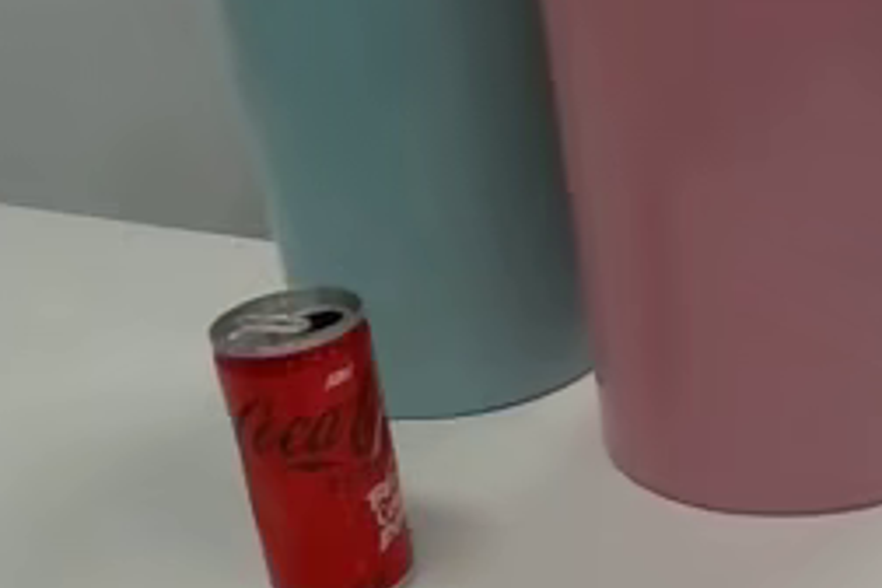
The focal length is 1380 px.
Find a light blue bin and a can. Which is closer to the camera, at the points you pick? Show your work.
Light blue bin: pixel (386, 61), depth ≈ 52.8 cm
Can: pixel (306, 404), depth ≈ 43.9 cm
Depths: 43.9 < 52.8
Closer to the camera: can
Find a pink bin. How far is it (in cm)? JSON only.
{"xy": [778, 103], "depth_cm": 41.7}
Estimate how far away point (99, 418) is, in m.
0.66
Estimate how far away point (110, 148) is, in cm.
188.8
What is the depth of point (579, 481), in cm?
53.4
